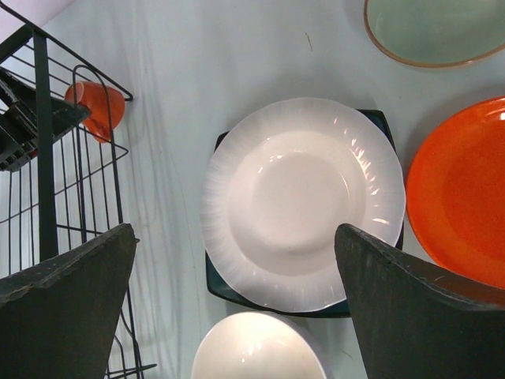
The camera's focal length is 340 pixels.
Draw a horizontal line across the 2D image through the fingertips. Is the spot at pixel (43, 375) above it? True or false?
False
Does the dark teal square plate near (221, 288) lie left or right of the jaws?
left
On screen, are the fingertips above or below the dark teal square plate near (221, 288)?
Above
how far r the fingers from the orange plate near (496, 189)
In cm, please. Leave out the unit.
22.0
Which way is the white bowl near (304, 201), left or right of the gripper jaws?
right
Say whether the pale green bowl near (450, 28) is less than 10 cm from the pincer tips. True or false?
False
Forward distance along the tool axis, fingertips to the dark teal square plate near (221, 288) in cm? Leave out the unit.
5.3
